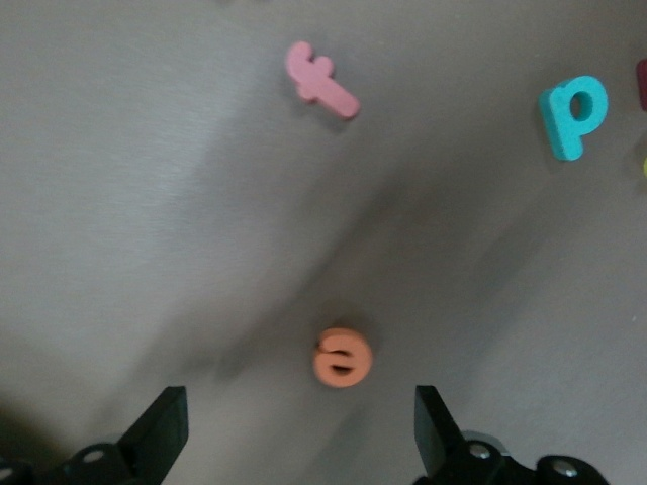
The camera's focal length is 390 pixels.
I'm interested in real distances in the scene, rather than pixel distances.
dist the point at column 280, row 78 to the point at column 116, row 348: 13.2 centimetres
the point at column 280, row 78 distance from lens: 15.3 centimetres
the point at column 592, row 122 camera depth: 16.3 centimetres
